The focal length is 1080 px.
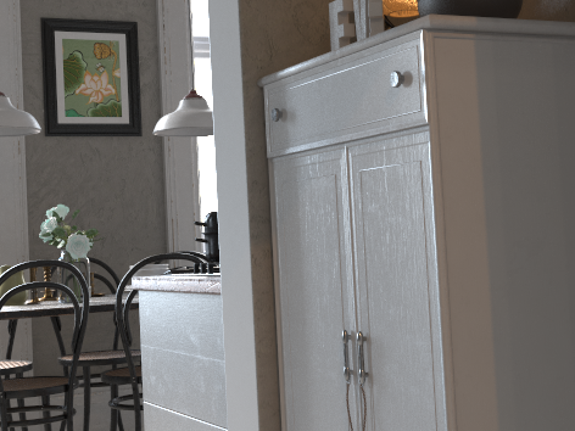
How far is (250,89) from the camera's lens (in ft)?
7.62

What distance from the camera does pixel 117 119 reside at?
5692 mm

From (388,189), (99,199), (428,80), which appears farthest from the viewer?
(99,199)

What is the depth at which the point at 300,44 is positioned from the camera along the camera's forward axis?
2380 millimetres

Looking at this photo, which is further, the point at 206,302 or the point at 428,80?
the point at 206,302

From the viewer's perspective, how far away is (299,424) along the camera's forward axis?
2232 mm

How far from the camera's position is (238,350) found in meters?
2.39

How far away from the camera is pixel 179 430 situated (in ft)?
9.45

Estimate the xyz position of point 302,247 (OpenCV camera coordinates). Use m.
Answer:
(0.03, 0.06, 2.19)

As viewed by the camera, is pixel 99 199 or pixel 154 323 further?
pixel 99 199

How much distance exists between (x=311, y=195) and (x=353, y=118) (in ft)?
0.77

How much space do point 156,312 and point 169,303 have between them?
12cm

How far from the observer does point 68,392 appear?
13.3 feet

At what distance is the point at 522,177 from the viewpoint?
1824 mm

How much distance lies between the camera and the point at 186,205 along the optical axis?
583cm

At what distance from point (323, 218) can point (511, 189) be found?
0.43 metres

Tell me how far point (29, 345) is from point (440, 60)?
13.3 ft

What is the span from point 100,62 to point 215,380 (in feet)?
11.0

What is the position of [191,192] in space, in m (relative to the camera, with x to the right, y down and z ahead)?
(-0.52, -0.12, 5.84)

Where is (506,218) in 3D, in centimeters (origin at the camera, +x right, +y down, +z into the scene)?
(36, 0, 181)

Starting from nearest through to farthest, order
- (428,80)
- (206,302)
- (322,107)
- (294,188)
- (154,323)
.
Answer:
1. (428,80)
2. (322,107)
3. (294,188)
4. (206,302)
5. (154,323)

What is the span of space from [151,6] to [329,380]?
4.06m

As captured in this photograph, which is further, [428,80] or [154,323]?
[154,323]
